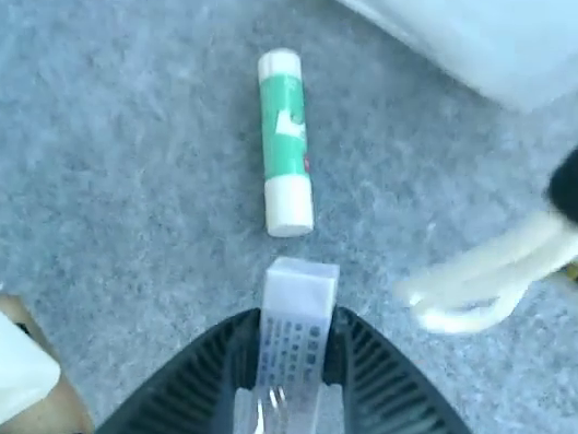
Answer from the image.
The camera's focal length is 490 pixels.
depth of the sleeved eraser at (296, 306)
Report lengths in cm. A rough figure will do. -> Roughly 11 centimeters.
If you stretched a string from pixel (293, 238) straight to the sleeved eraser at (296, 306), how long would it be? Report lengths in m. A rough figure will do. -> Roughly 0.11 meters.
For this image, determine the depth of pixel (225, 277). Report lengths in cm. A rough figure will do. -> Roughly 22 centimeters.
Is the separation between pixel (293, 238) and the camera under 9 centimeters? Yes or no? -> No.
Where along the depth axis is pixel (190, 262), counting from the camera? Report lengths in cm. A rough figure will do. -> Roughly 22 centimeters.
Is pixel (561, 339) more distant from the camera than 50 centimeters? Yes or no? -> No.
